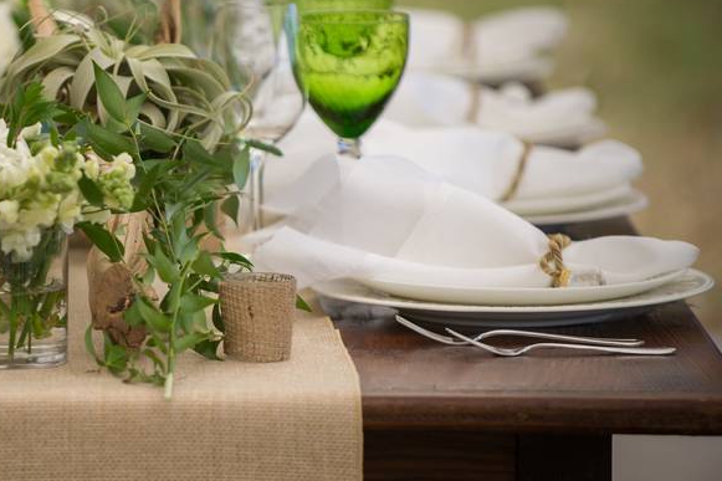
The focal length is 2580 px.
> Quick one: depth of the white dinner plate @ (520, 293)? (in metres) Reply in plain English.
The z-distance from the camera to the white dinner plate @ (520, 293) is 1.7 m.
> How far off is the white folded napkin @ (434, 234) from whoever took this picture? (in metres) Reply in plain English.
The white folded napkin @ (434, 234) appears at a camera distance of 1.8 m.
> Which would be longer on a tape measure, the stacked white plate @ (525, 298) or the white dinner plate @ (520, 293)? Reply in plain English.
When sizing up the stacked white plate @ (525, 298) and the white dinner plate @ (520, 293), the larger one is the stacked white plate.
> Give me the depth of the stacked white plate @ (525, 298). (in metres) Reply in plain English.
Measured from the camera, the stacked white plate @ (525, 298) is 1.7 m away.
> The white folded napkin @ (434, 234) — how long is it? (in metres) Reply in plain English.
In the real world, the longest dimension of the white folded napkin @ (434, 234) is about 0.3 m.
